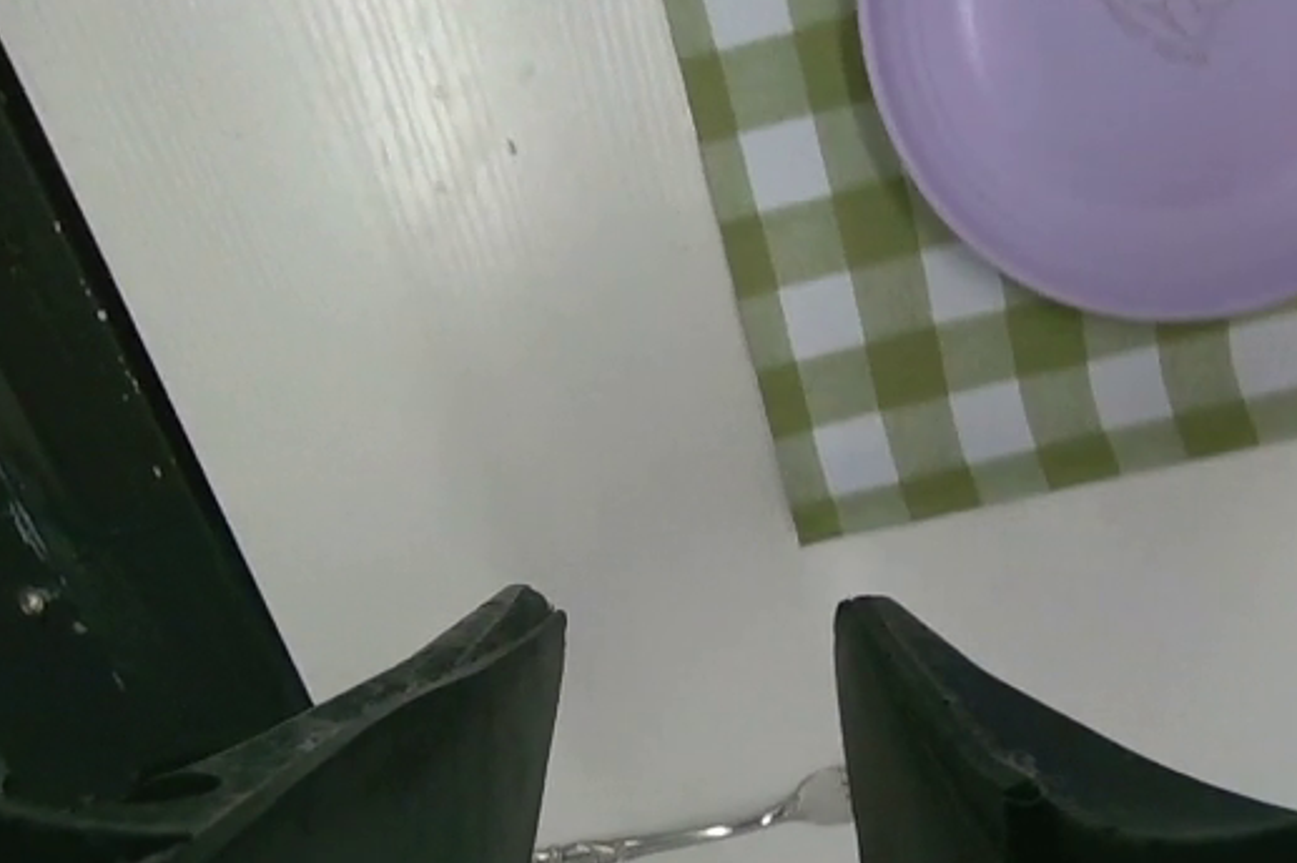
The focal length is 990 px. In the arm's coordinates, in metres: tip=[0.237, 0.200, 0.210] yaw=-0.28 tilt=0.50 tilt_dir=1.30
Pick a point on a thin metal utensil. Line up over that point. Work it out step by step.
Thin metal utensil: pixel (821, 804)
Where the gripper would land: (707, 330)
Offset right in the image: about 0.048 m
Offset up in the image: about -0.195 m
Image right, in the arm's axes = (cos(yaw), sin(yaw)) = (cos(-0.28), sin(-0.28)) = (0.961, -0.276)
Image up, in the arm's axes = (-sin(yaw), cos(yaw)) = (0.276, 0.961)
Move = offset right * image right + offset up * image up = 0.048 * (0.961, -0.276) + (-0.195) * (0.276, 0.961) = (-0.008, -0.201) m
Target = tip + move = (0.237, 0.200) + (-0.008, -0.201) = (0.229, -0.001) m
Distance to move = sqrt((-0.008)^2 + (-0.201)^2) = 0.201 m
Lined up before the move (within 0.02 m)? 0.201 >= 0.02, so no
